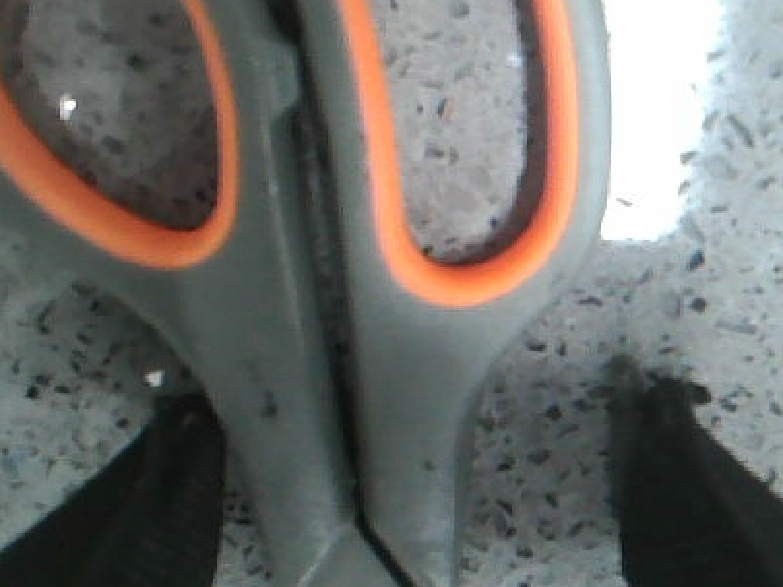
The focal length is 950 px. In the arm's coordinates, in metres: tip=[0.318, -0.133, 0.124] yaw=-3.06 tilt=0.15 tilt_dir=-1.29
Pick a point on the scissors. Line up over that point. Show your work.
Scissors: at (353, 465)
Where the gripper would land: (426, 471)
Error right in the image ≈ -0.009 m
Error up in the image ≈ 0.000 m
Image right, in the arm's axes = (cos(yaw), sin(yaw)) = (cos(-3.06), sin(-3.06)) = (-0.997, -0.082)
Image up, in the arm's axes = (-sin(yaw), cos(yaw)) = (0.082, -0.997)
Move = error right × image right + error up × image up = -0.009 × (-0.997, -0.082) + 0.000 × (0.082, -0.997) = (0.009, 0.001) m
Target = tip + move = (0.318, -0.133) + (0.009, 0.001) = (0.327, -0.132) m
Length of the move = √(0.009² + 0.001²) = 0.009 m
Lined up to begin with (within 0.02 m)? 0.009 < 0.02, so yes
